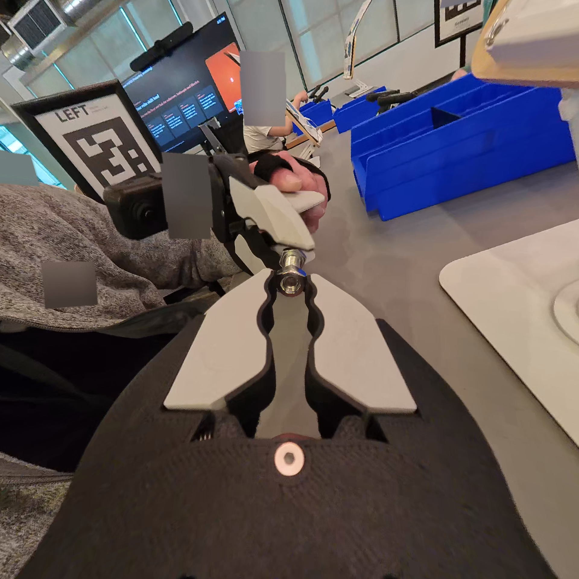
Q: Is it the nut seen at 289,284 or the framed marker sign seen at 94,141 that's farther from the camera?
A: framed marker sign
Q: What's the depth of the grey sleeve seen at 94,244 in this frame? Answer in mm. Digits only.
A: 318
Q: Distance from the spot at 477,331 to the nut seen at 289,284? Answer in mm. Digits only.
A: 172
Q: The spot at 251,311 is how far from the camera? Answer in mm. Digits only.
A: 97
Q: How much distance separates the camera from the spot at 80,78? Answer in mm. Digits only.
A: 3873
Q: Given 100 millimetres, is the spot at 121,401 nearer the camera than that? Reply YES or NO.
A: YES
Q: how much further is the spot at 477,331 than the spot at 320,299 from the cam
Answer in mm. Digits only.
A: 97
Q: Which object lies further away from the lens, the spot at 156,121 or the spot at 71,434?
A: spot at 156,121
